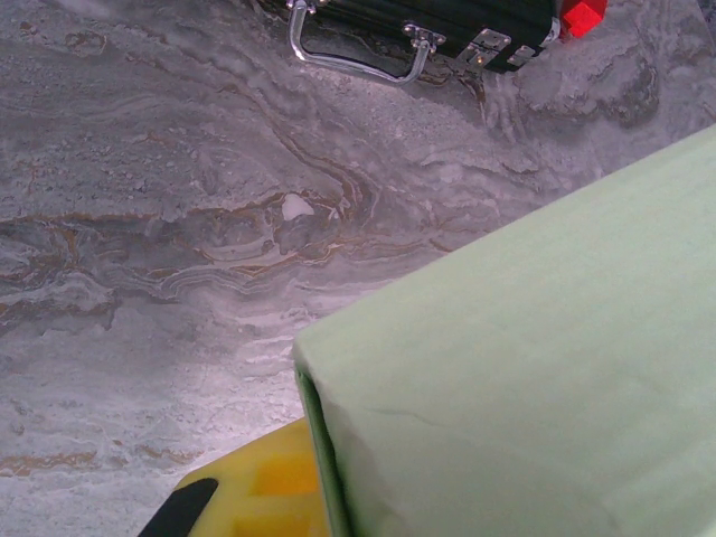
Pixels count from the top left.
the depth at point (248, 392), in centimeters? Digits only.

27.0

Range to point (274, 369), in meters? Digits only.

0.278

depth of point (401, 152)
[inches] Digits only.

13.4

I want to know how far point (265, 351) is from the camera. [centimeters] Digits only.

27.7

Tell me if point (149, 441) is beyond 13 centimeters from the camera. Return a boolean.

True

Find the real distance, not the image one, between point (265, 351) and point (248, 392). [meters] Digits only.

0.026

